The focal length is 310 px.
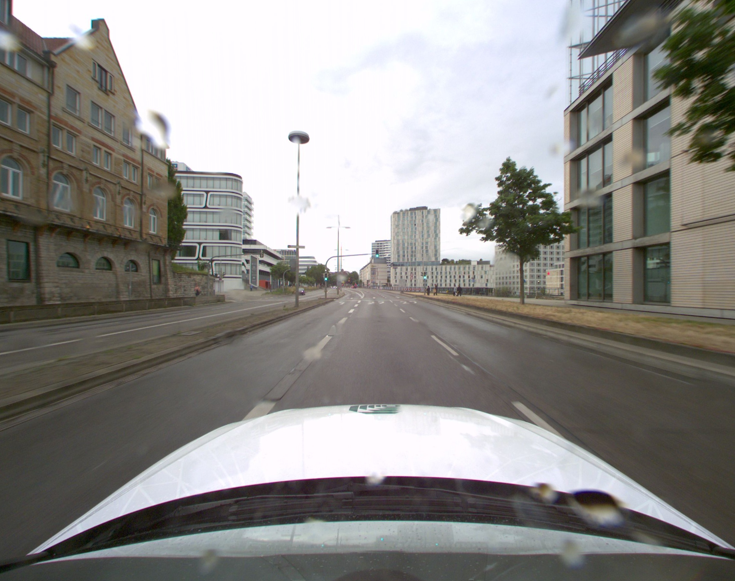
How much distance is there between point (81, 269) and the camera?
22.5 meters

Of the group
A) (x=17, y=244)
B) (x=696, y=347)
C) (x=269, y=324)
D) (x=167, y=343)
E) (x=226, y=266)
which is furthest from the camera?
(x=226, y=266)

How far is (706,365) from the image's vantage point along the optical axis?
495cm

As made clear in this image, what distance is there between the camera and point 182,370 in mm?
6328

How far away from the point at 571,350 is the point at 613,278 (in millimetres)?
15719

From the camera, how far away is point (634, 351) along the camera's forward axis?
20.5 ft

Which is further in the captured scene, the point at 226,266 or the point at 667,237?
the point at 226,266

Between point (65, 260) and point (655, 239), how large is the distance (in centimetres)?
3553

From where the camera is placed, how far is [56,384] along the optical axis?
4864mm

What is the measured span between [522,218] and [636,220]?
19.5 ft

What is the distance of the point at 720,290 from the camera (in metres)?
13.3

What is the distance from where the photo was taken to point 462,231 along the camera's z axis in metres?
22.0

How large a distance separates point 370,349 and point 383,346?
0.44m

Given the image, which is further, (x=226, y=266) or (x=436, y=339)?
(x=226, y=266)

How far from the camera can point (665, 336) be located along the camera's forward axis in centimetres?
646

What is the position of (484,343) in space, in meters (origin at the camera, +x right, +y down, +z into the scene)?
(3.16, 1.40, 8.43)

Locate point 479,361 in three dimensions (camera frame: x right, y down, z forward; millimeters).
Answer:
(2265, 1417, 6377)

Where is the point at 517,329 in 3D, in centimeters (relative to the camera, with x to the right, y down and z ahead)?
(524, 136, 1098)

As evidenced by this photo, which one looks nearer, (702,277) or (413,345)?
(413,345)

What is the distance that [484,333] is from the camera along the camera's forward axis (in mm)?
10079

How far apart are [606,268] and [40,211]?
3795 centimetres

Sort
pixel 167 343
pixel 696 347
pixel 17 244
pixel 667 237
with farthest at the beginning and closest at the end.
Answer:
pixel 17 244 → pixel 667 237 → pixel 167 343 → pixel 696 347

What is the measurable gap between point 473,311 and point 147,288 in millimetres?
28355
